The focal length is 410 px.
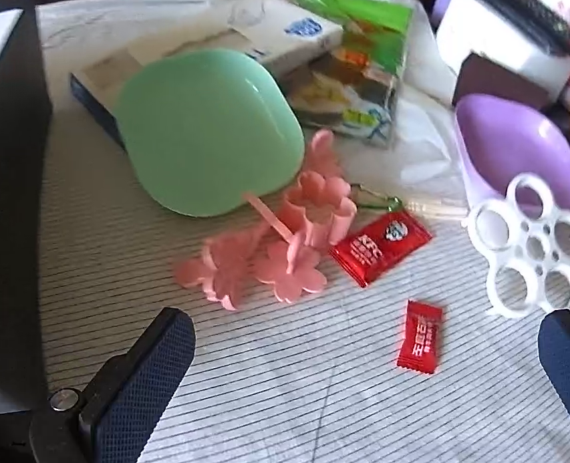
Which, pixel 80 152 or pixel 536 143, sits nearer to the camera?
pixel 80 152

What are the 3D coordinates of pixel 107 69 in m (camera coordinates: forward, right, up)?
(0.337, -0.171, 0.142)

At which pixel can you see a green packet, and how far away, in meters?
[361,49], 0.433 meters

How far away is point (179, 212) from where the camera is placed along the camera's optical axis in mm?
263

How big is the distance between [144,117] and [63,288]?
130 mm

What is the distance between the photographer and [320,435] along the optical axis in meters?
0.203

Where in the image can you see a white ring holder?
[528, 256]

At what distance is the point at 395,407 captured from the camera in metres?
0.216

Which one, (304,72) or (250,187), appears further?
(304,72)

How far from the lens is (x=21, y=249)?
0.685ft

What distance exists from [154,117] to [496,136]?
0.993 feet

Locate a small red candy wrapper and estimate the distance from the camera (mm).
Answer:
(420,336), 242 mm

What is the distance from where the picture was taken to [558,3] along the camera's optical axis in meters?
0.389

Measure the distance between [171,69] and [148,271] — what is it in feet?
0.501

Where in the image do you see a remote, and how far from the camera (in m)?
(532, 16), 0.377 m

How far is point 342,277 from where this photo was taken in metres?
0.268

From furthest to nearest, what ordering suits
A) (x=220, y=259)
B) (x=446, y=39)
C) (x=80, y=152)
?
1. (x=446, y=39)
2. (x=80, y=152)
3. (x=220, y=259)

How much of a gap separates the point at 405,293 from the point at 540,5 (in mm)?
420

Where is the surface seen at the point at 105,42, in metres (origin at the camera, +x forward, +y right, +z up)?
(0.406, -0.216, 0.206)

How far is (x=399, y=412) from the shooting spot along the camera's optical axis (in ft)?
0.702

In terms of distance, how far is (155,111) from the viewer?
0.281 meters

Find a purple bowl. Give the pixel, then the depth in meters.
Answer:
[522,157], 0.337 meters

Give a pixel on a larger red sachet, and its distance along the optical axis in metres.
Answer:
(380,248), 0.281 metres
